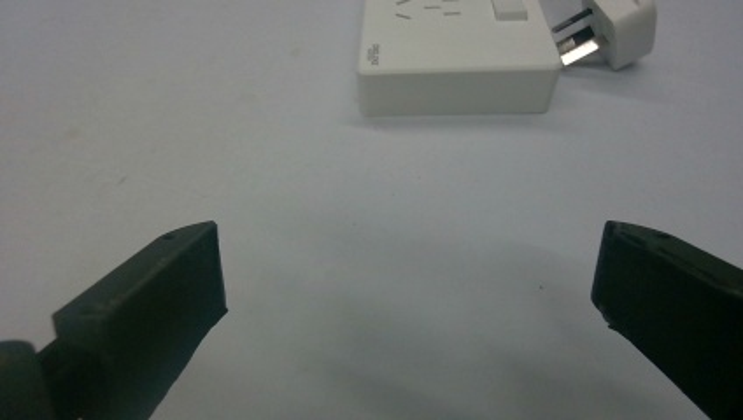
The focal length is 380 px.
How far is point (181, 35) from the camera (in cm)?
23.6
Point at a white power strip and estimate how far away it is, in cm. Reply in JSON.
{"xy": [463, 56], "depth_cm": 16.3}
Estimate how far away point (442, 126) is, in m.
0.17
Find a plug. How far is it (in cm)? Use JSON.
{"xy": [617, 34], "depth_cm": 16.7}
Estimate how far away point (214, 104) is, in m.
0.20
